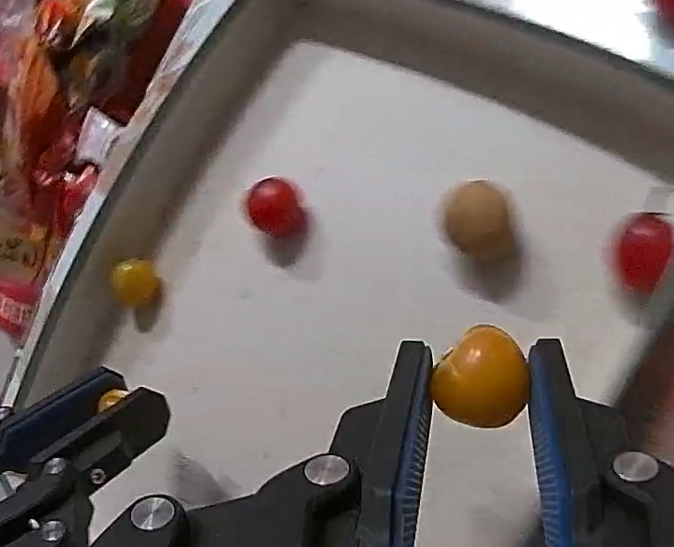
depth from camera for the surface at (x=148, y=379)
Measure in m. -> 0.248 metres
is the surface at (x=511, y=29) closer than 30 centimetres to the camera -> yes
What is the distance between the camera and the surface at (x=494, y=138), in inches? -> 7.7 inches
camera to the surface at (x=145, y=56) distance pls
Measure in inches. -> 21.4 inches
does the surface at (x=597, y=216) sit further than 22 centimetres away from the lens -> no
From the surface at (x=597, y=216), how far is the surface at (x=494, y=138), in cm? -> 4.8 centimetres
